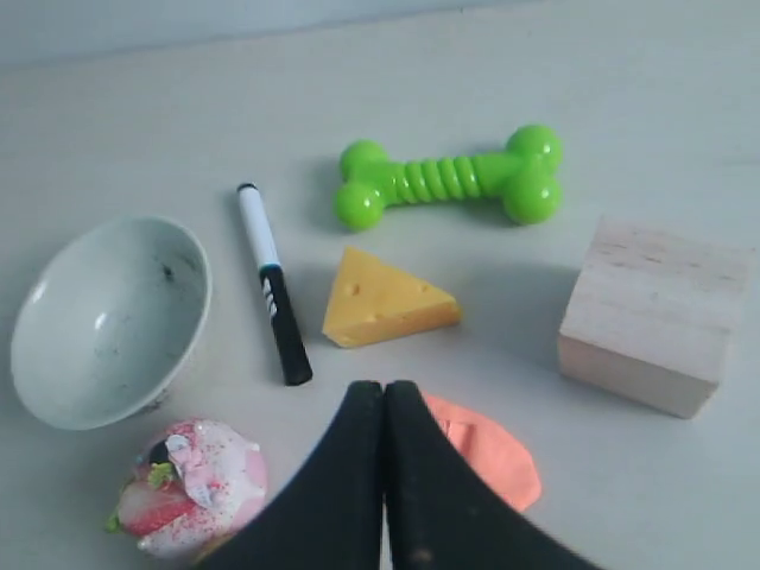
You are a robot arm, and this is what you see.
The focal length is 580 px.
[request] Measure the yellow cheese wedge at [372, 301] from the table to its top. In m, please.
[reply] approx. 0.034 metres
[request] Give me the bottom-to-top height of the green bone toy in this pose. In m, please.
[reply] approx. 0.029 metres
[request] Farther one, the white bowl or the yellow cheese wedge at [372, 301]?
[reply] the white bowl
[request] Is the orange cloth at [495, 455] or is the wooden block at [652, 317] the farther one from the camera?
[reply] the orange cloth
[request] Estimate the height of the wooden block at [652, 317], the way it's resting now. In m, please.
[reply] approx. 0.062 metres
